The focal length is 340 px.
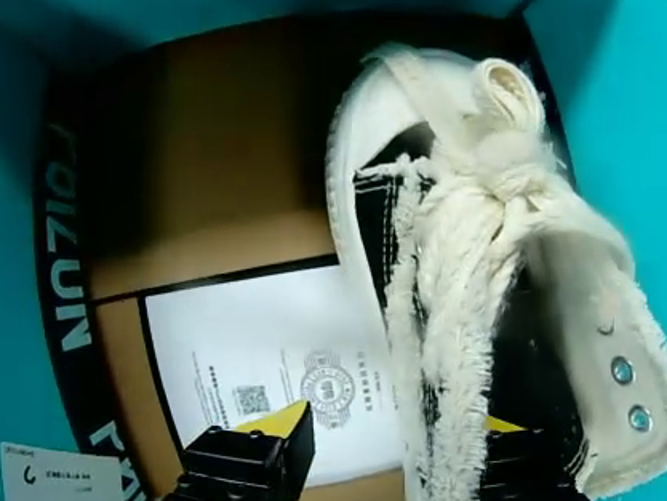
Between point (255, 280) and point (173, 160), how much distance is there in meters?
0.075

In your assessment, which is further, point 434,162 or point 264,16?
point 264,16

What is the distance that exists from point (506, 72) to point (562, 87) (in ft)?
0.260

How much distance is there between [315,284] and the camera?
6.01 inches

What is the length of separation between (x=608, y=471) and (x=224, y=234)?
18.6 cm

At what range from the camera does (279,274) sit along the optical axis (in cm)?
15.2

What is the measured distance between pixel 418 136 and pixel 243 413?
14.3cm

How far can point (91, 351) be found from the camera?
13.3cm

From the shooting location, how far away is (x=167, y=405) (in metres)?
0.145

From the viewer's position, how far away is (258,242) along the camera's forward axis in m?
0.153

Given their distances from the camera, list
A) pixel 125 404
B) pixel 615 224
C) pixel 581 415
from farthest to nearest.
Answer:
pixel 125 404, pixel 615 224, pixel 581 415

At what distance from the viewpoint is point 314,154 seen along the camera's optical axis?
0.156m

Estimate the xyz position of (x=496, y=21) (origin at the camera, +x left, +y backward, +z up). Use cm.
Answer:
(-9.4, -15.7, 14.7)

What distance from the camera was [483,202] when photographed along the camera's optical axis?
0.080 metres

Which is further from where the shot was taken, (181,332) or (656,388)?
(181,332)

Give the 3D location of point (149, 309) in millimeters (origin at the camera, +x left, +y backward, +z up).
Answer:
(92, -148, -27)

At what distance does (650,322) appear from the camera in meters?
0.061

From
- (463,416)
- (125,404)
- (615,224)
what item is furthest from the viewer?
(125,404)

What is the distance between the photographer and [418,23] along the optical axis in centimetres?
16.1

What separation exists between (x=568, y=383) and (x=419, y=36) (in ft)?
0.614

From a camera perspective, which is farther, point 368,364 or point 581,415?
point 368,364

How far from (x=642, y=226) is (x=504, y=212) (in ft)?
0.272

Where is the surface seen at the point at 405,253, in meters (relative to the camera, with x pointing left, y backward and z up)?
(-0.020, -0.093, -0.001)
